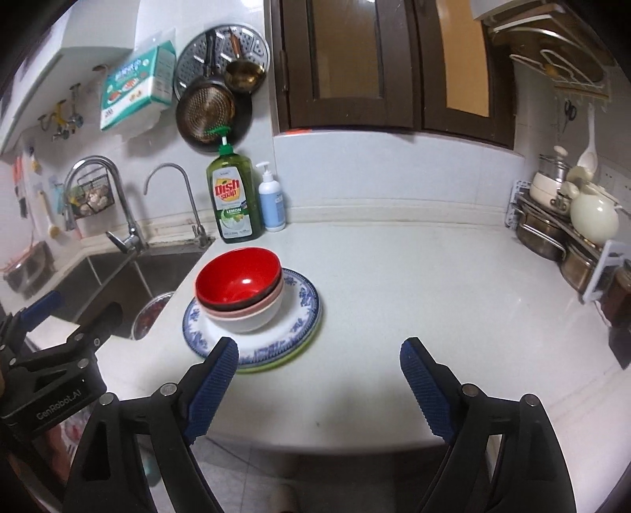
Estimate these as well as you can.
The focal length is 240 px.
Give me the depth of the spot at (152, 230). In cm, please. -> It's 69.7 centimeters away.
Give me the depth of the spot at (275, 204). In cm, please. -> It's 58.5 centimeters away.
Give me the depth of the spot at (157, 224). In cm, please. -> It's 69.0 centimeters away.
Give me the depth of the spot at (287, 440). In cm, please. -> It's 21.2 centimeters away.
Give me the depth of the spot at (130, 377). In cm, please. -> It's 26.2 centimeters away.
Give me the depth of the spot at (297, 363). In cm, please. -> It's 29.8 centimeters away.
